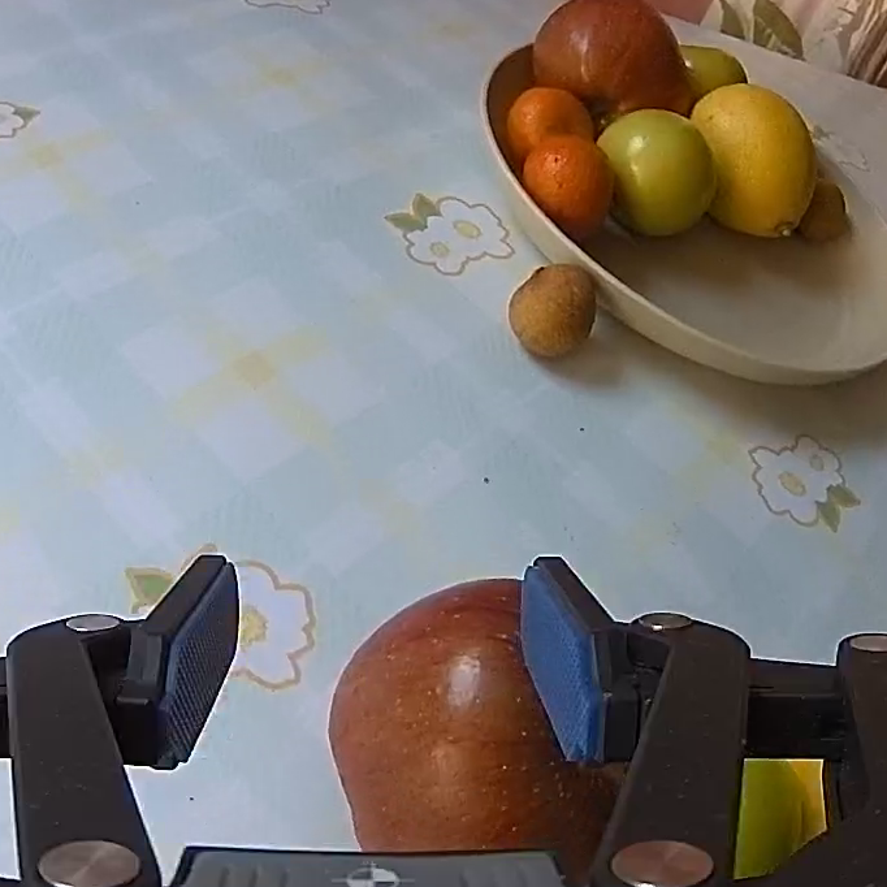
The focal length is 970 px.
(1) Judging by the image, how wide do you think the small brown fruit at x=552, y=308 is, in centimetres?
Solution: My estimate is 3.1 centimetres.
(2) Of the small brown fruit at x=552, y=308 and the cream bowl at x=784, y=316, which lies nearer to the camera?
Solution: Going with the small brown fruit.
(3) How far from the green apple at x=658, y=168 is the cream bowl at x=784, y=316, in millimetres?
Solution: Close to 82 millimetres.
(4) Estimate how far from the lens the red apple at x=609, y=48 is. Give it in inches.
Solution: 14.0 inches or so.
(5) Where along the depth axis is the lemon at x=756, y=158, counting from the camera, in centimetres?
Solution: 34.8 centimetres or so.
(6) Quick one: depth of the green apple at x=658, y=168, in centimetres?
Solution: That's 33.0 centimetres.
